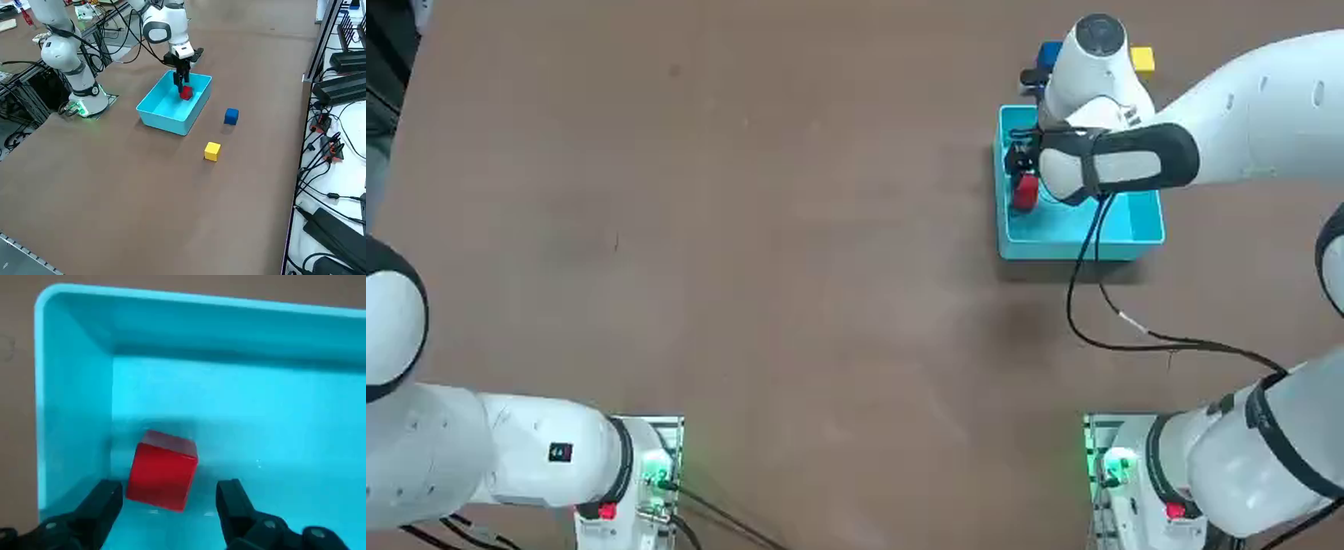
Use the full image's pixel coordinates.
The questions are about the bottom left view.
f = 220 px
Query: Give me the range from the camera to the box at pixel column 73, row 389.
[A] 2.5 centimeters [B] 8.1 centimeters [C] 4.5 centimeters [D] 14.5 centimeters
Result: [D]
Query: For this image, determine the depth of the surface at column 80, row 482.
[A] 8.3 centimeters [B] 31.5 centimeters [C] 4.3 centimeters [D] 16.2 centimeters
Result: [D]
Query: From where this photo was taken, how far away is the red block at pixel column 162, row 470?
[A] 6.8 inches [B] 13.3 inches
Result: [A]
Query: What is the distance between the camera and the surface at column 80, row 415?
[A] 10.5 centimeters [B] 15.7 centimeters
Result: [B]
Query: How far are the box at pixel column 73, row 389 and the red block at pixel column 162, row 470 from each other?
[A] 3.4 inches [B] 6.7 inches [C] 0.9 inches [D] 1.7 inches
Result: [A]
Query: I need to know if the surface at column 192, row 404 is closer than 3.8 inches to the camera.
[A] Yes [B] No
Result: [B]
